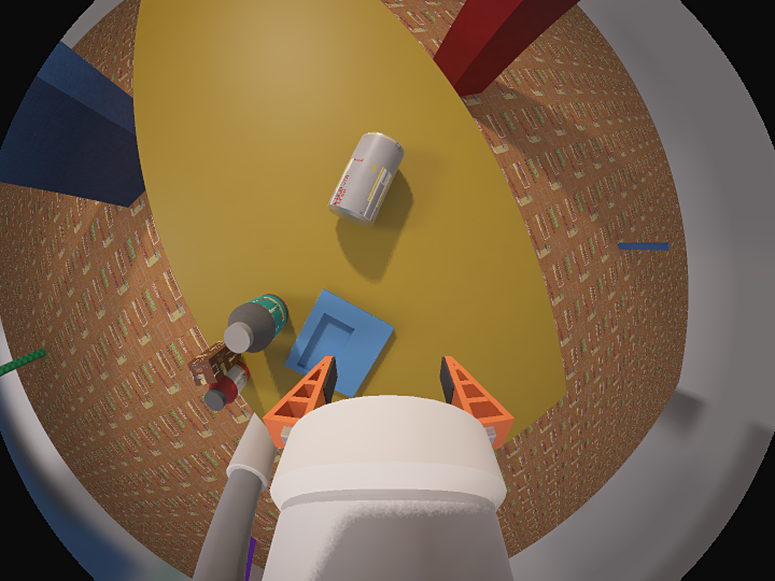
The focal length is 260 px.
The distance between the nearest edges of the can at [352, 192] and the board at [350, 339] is 0.103 meters.
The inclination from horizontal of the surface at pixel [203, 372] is 0 degrees.
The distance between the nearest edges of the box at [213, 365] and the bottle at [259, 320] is 0.042 meters.
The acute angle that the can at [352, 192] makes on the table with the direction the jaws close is 67 degrees.
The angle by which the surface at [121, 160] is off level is 90 degrees.
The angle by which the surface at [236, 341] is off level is 0 degrees.
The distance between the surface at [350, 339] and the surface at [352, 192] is 0.206 meters.
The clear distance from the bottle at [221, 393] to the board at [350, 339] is 0.067 meters.
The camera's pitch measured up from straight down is 12 degrees.
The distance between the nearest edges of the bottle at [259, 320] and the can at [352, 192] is 0.143 meters.
